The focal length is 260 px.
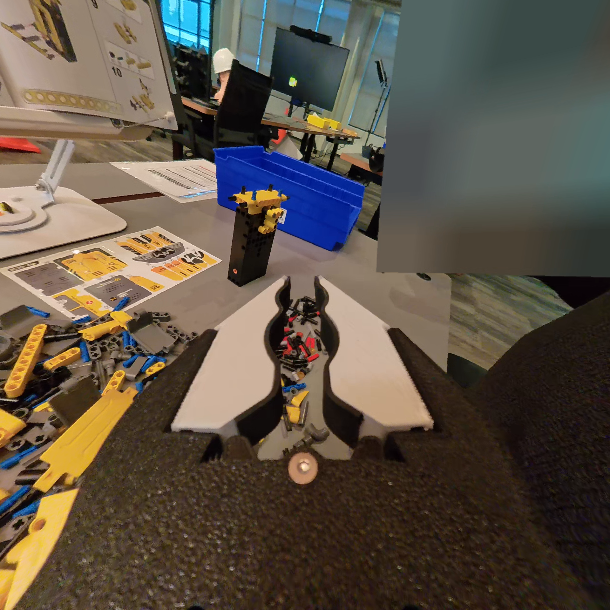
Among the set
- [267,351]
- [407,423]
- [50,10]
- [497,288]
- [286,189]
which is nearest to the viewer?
[407,423]

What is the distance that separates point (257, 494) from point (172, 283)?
0.321 meters

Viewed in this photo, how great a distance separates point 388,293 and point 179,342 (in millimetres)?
348

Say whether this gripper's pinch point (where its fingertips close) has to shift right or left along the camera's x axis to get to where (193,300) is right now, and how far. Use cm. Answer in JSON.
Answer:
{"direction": "left", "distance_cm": 13.5}

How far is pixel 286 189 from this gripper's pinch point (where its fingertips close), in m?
0.381

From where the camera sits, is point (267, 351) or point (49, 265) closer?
point (267, 351)

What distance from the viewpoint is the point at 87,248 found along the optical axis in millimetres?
325

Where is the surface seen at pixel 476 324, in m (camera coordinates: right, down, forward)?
(1.312, 0.150, 1.962)

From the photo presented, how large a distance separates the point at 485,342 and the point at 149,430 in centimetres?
218.7

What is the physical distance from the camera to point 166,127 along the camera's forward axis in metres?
0.354

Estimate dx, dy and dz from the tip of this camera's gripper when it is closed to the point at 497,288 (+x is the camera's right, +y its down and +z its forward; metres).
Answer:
(2.035, -0.158, 2.550)

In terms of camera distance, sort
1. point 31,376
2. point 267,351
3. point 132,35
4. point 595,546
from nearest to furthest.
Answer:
point 267,351, point 595,546, point 31,376, point 132,35

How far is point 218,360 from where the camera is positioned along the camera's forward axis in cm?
8.2

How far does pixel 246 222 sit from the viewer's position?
0.300 m

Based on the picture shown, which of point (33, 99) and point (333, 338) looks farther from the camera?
point (33, 99)

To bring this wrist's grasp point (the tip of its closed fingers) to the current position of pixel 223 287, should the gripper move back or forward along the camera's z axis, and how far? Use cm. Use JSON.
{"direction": "forward", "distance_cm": 19.1}

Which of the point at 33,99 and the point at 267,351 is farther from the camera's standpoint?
the point at 33,99

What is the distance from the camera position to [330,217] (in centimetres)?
47.9

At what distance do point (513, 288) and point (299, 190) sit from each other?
3.327 metres

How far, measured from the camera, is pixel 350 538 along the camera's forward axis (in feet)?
0.141

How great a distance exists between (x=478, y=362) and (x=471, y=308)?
755 millimetres

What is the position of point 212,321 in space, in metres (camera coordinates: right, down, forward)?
(-0.105, 0.019, 0.292)

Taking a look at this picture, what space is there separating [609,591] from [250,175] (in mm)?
585

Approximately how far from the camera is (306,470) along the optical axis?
0.053 metres

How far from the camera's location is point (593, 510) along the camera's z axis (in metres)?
0.150

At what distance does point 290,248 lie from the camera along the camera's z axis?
1.594 ft

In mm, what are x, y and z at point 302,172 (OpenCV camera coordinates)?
(-5, -333, 645)
